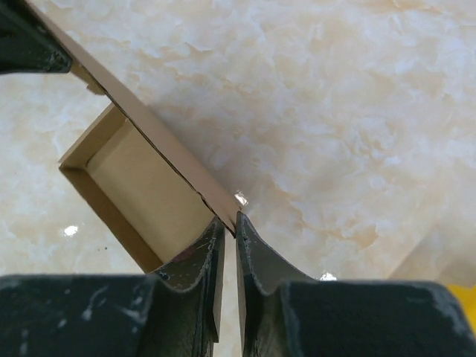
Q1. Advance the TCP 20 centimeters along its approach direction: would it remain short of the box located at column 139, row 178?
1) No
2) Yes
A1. 1

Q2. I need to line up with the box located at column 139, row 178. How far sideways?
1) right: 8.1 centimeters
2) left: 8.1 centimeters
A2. 2

